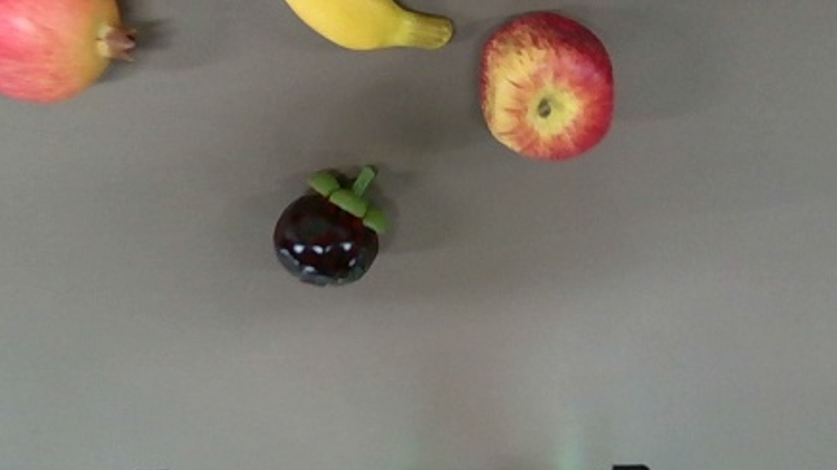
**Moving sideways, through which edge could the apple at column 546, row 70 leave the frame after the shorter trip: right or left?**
right

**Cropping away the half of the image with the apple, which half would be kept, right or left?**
left

